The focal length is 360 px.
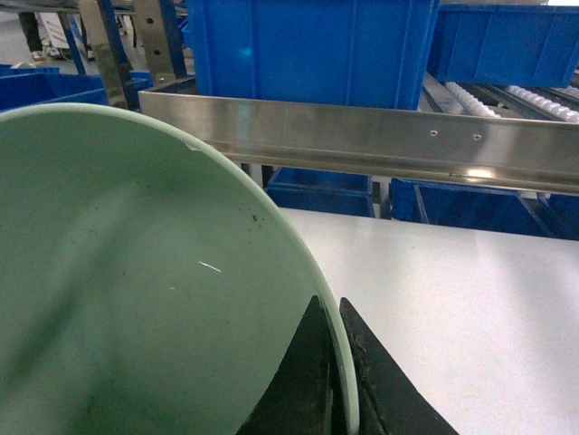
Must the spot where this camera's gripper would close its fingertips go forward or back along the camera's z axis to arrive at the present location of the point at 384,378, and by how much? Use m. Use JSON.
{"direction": "back", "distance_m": 0.033}

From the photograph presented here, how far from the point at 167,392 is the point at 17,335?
0.050m

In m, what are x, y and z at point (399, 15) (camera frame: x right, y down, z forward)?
(0.130, -0.266, 0.460)

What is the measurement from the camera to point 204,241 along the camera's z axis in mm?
109

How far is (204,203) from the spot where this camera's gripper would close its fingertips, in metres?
0.045

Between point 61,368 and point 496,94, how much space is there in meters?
1.010

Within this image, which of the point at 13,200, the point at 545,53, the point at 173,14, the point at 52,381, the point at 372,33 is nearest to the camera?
the point at 13,200

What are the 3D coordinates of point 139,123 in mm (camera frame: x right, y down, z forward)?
(-29, -18, 66)

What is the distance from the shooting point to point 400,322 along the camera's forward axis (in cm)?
45.0

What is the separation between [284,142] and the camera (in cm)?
55.9

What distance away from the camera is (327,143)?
545 mm

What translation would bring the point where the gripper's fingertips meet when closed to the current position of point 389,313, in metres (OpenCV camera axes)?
(0.109, 0.091, 0.361)

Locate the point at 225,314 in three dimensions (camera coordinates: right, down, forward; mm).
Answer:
(-22, 28, 113)

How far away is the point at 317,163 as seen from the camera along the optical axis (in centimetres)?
56.5

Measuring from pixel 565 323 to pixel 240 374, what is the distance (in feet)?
1.617

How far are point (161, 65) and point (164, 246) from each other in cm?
67.1

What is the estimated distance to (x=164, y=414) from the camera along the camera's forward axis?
12.0 cm

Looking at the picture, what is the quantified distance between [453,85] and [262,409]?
1004mm

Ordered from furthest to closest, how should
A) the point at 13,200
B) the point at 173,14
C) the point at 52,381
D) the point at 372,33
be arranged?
the point at 173,14 → the point at 372,33 → the point at 52,381 → the point at 13,200

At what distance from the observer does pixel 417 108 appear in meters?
0.526

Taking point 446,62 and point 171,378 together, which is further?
point 446,62

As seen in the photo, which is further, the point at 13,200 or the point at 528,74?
the point at 528,74

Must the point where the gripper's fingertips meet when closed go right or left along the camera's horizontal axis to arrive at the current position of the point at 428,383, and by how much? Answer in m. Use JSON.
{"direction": "right", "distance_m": 0.131}

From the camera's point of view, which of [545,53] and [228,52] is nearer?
[228,52]

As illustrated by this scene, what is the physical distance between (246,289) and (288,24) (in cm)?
47.8

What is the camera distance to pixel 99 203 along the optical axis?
111mm

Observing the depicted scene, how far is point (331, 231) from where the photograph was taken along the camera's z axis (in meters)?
0.594
